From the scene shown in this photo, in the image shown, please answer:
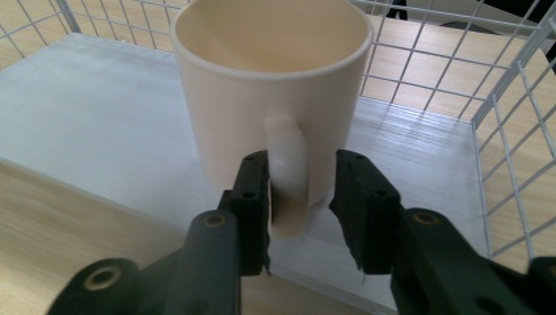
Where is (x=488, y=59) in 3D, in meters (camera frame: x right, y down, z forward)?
(0.237, -0.110, 0.318)

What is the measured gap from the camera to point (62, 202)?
184 millimetres

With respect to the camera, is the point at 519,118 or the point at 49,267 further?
the point at 519,118

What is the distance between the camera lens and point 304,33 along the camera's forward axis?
147mm

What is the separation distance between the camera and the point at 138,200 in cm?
16.6

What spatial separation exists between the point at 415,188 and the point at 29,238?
0.23m

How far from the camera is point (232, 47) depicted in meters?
0.16

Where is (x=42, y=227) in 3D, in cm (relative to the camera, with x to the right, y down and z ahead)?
(-14.3, 4.3, 17.2)

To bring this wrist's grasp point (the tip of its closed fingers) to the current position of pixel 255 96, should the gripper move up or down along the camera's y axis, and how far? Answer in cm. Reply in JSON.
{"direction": "up", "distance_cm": 2.8}

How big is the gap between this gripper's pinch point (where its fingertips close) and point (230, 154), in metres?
0.03

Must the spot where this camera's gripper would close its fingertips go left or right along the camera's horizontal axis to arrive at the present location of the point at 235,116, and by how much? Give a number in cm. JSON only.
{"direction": "left", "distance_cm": 2.5}

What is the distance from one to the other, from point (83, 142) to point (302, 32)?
0.543ft

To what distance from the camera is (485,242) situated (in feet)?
0.50

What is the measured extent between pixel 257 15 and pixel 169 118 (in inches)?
4.21

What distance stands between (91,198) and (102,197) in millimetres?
26

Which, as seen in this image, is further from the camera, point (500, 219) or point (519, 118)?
point (519, 118)

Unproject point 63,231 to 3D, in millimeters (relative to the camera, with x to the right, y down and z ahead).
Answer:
(-129, 45, 171)

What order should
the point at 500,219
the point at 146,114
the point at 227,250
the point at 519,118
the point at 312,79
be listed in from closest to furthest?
the point at 227,250 → the point at 312,79 → the point at 500,219 → the point at 146,114 → the point at 519,118

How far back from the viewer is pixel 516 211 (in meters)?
0.18

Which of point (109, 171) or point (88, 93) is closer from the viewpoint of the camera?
point (109, 171)

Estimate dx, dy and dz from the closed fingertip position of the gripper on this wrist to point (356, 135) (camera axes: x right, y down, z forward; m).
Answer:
(0.047, -0.022, 0.092)

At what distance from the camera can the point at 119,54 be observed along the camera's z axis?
27.8 cm

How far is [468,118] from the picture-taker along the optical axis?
0.24 meters

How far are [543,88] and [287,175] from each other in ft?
1.13

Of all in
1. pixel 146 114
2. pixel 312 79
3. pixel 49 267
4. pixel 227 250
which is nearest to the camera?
pixel 227 250

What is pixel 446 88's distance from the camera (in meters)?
0.28

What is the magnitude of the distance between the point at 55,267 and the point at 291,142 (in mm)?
163
